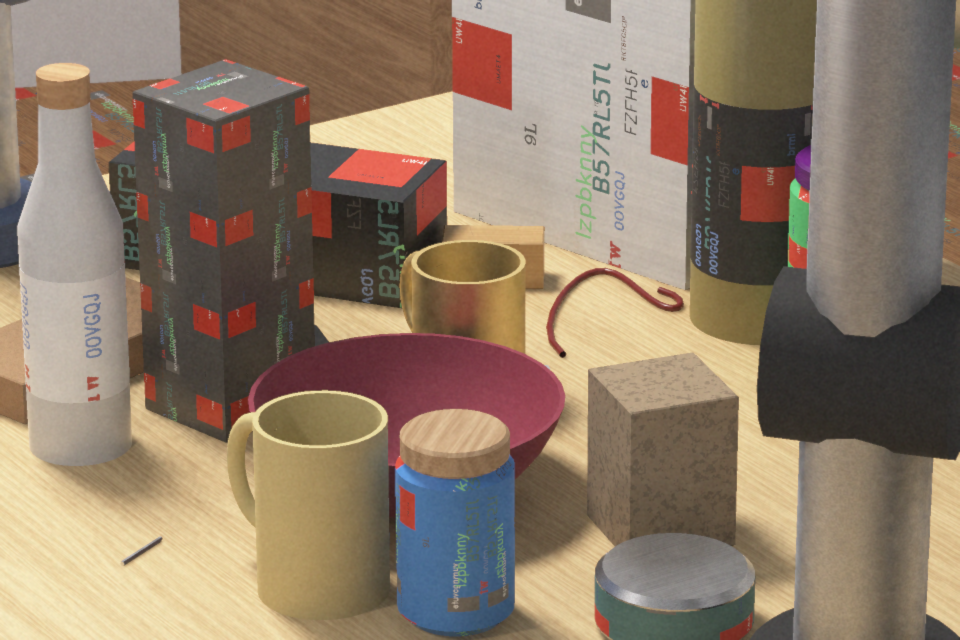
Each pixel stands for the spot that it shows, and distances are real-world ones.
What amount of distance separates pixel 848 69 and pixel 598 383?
36.6 centimetres

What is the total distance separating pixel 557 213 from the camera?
2588 millimetres

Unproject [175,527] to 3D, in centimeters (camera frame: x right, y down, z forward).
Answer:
(-17.0, 11.6, 222.8)

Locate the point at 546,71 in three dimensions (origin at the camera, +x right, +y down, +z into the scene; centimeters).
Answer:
(4.3, -16.0, 255.6)

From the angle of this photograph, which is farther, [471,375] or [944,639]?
[471,375]

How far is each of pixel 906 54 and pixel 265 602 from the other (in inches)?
19.74

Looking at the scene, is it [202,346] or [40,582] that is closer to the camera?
[40,582]

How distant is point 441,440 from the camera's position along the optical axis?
207.8 cm

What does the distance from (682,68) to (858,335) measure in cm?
58.1

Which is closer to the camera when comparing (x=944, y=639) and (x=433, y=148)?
(x=944, y=639)

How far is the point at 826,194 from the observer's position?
1905 millimetres

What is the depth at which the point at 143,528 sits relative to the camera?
2227 millimetres

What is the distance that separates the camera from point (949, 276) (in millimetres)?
2552

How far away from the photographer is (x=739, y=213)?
242.2 centimetres

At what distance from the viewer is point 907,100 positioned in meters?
1.875

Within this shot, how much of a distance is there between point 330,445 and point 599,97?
51.3 cm

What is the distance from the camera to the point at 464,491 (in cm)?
206.8
